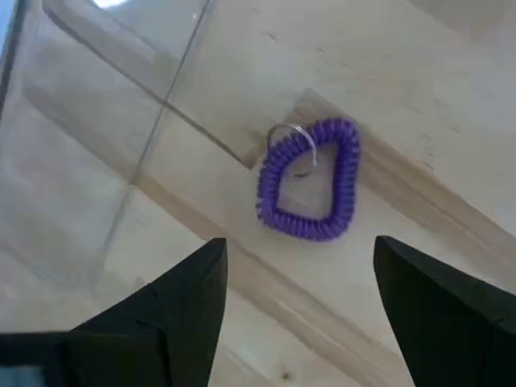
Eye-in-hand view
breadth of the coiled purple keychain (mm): 39
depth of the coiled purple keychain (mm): 139
